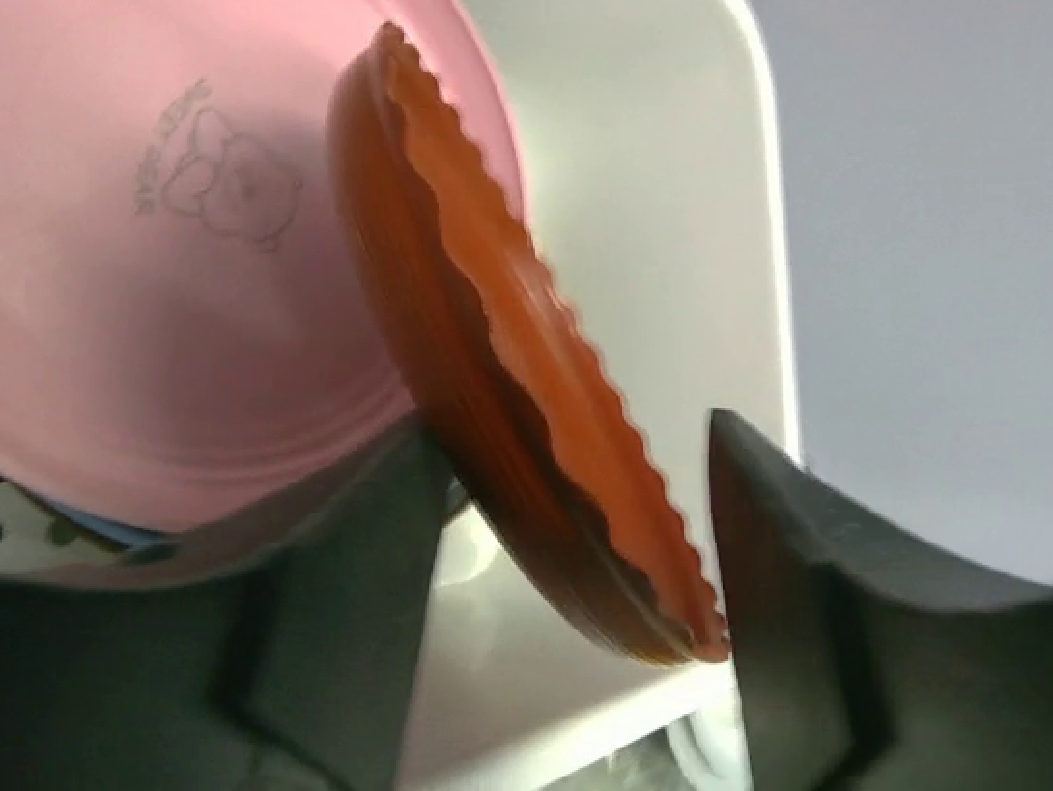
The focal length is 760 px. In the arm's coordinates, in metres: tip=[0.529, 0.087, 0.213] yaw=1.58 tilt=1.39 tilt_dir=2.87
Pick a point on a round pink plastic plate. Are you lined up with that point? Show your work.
Round pink plastic plate: at (190, 354)
Where the gripper would land if lowered vertically: (256, 471)
Gap right in the picture ≈ -0.023 m
Gap up in the picture ≈ 0.028 m
Picture right, in the arm's axes = (cos(yaw), sin(yaw)) = (cos(1.58), sin(1.58)) = (-0.009, 1.000)
Picture up, in the arm's axes = (-sin(yaw), cos(yaw)) = (-1.000, -0.009)
Move = gap right * picture right + gap up * picture up = -0.023 * (-0.009, 1.000) + 0.028 * (-1.000, -0.009) = (-0.028, -0.023) m
New position = tip + move = (0.529, 0.087) + (-0.028, -0.023) = (0.501, 0.064) m
Length of the move = sqrt((-0.028)^2 + (-0.023)^2) = 0.036 m
Lined up (within 0.02 m)? 0.036 >= 0.02, so no
